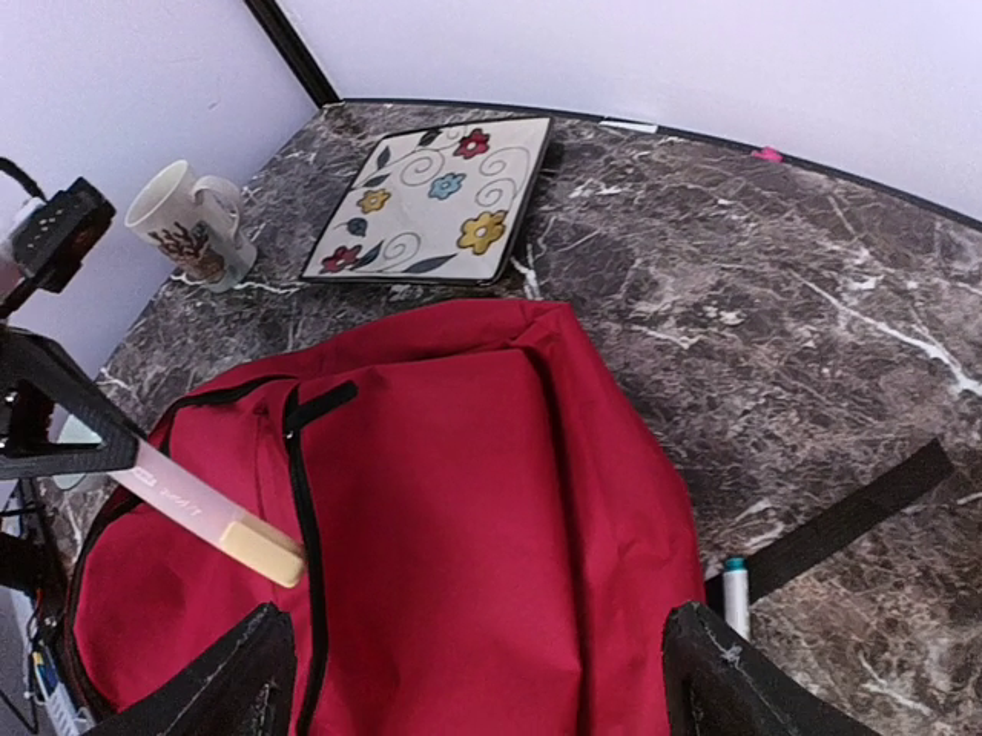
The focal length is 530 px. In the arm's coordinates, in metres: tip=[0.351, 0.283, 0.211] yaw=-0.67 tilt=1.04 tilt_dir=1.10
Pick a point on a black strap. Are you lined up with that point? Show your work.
Black strap: pixel (844, 522)
Going straight down, the gripper lands at: (589, 649)
Offset right in the picture ≈ 0.147 m
Offset up in the picture ≈ 0.048 m
Picture right, in the arm's axes = (cos(yaw), sin(yaw)) = (cos(-0.67), sin(-0.67)) = (0.784, -0.621)
Picture up, in the arm's axes = (-sin(yaw), cos(yaw)) = (0.621, 0.784)
Move = offset right * picture right + offset up * picture up = 0.147 * (0.784, -0.621) + 0.048 * (0.621, 0.784) = (0.145, -0.054) m
Target = tip + move = (0.351, 0.283) + (0.145, -0.054) = (0.496, 0.229) m
Length of the move = sqrt(0.145^2 + (-0.054)^2) = 0.155 m
Lined up (within 0.02 m)? 0.155 >= 0.02, so no
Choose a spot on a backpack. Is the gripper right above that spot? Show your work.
Backpack: pixel (479, 497)
Going straight down, the gripper lands at: (589, 649)
Offset right in the picture ≈ -0.054 m
Offset up in the picture ≈ 0.085 m
Picture right, in the arm's axes = (cos(yaw), sin(yaw)) = (cos(-0.67), sin(-0.67)) = (0.784, -0.621)
Picture up, in the arm's axes = (-sin(yaw), cos(yaw)) = (0.621, 0.784)
Move = offset right * picture right + offset up * picture up = -0.054 * (0.784, -0.621) + 0.085 * (0.621, 0.784) = (0.010, 0.100) m
Target = tip + move = (0.351, 0.283) + (0.010, 0.100) = (0.361, 0.383) m
Length of the move = sqrt(0.010^2 + 0.100^2) = 0.100 m
Lined up (within 0.02 m)? 0.100 >= 0.02, so no
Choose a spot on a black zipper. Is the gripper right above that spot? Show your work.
Black zipper: pixel (298, 414)
Going straight down, the gripper lands at: (589, 649)
Offset right in the picture ≈ -0.138 m
Offset up in the picture ≈ 0.120 m
Picture right, in the arm's axes = (cos(yaw), sin(yaw)) = (cos(-0.67), sin(-0.67)) = (0.784, -0.621)
Picture up, in the arm's axes = (-sin(yaw), cos(yaw)) = (0.621, 0.784)
Move = offset right * picture right + offset up * picture up = -0.138 * (0.784, -0.621) + 0.120 * (0.621, 0.784) = (-0.034, 0.180) m
Target = tip + move = (0.351, 0.283) + (-0.034, 0.180) = (0.317, 0.463) m
Length of the move = sqrt((-0.034)^2 + 0.180^2) = 0.183 m
Lined up (within 0.02 m)? 0.183 >= 0.02, so no
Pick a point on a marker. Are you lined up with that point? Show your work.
Marker: pixel (734, 568)
Going straight down, the gripper lands at: (589, 649)
Offset right in the picture ≈ 0.077 m
Offset up in the picture ≈ 0.034 m
Picture right, in the arm's axes = (cos(yaw), sin(yaw)) = (cos(-0.67), sin(-0.67)) = (0.784, -0.621)
Picture up, in the arm's axes = (-sin(yaw), cos(yaw)) = (0.621, 0.784)
Move = offset right * picture right + offset up * picture up = 0.077 * (0.784, -0.621) + 0.034 * (0.621, 0.784) = (0.081, -0.021) m
Target = tip + move = (0.351, 0.283) + (0.081, -0.021) = (0.432, 0.262) m
Length of the move = sqrt(0.081^2 + (-0.021)^2) = 0.084 m
Lined up (within 0.02 m)? 0.084 >= 0.02, so no
